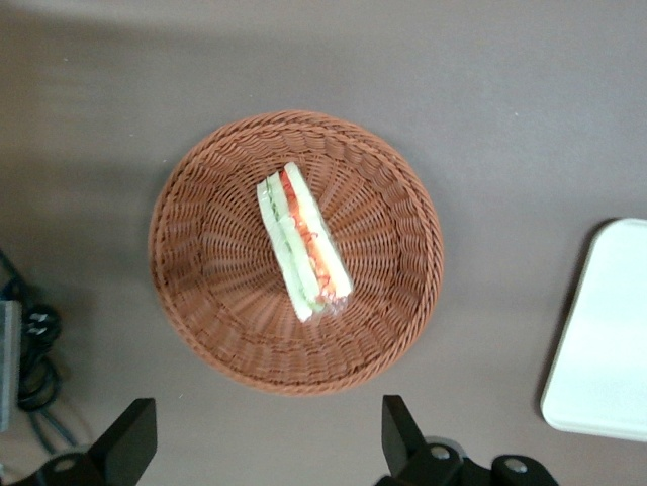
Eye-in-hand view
Which way must the tray at 607,335 move to reach the basket at 203,294, left or right?
=> left
if the fingers only open to 0.6 m, is the basket at 203,294 narrow enough for them? Reply YES or NO.
=> YES
The basket at 203,294 is the target. Which way does the sandwich have to move in the image to reach it, right or left?
=> left
